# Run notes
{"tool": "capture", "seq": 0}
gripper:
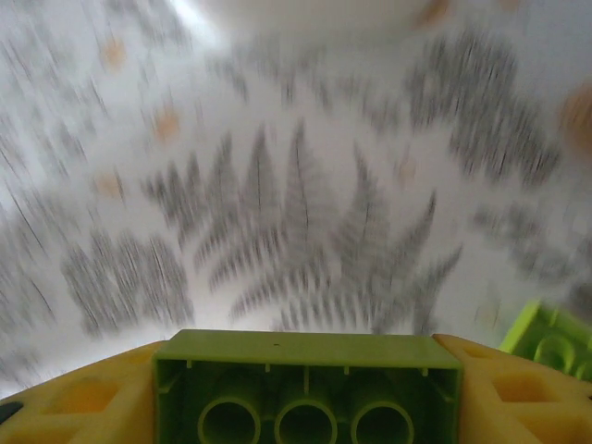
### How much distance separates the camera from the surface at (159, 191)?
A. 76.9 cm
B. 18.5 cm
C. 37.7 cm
B

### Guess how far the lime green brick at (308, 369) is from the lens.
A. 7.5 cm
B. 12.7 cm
A

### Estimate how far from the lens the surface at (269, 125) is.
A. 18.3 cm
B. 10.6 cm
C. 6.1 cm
A

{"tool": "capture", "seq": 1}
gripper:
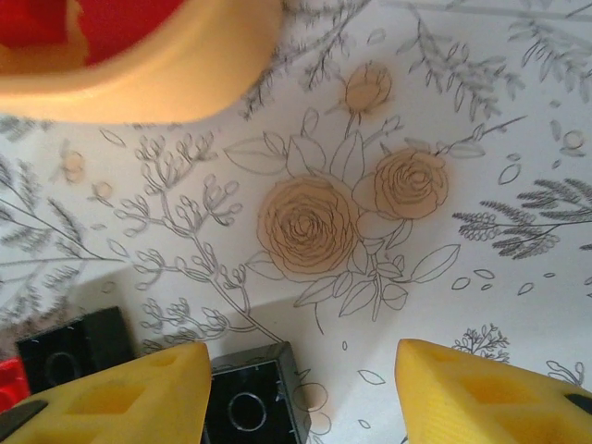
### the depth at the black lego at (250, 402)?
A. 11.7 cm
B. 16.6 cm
A

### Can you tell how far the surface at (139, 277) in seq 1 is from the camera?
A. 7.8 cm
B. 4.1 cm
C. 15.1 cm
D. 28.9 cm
C

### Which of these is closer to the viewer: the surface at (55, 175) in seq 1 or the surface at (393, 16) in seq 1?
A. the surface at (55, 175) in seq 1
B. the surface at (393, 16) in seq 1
B

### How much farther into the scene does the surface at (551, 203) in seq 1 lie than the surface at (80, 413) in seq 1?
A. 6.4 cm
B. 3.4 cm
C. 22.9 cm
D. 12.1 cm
A

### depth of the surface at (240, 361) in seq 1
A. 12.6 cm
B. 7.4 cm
A

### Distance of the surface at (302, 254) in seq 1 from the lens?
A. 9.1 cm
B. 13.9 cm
B

